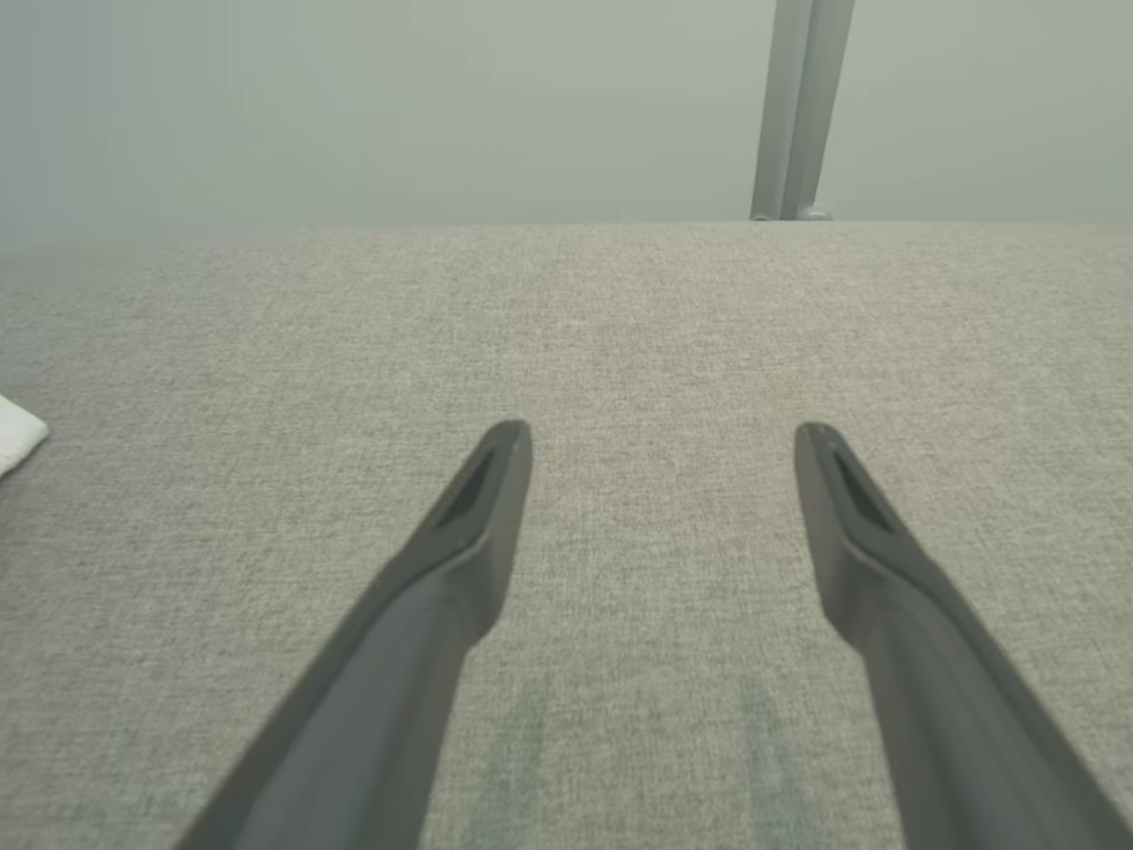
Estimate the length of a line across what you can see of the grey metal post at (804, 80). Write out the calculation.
Physical span: about 6.8 cm
Opposite edges: (766, 76), (838, 84)
Span in pixels = sqrt((838 - 766)^2 + (84 - 76)^2) = 72 px
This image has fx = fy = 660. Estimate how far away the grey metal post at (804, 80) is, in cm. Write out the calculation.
Depth = focal length * physical span / span in pixels = 660 * 6.8 / 72 = 62.3 cm
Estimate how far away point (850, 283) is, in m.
0.286
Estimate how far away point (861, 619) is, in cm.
7.6
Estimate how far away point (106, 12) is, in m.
0.498
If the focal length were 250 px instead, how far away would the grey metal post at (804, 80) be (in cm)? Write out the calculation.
Depth = focal length * physical span / span in pixels = 250 * 6.8 / 72 = 23.6 cm
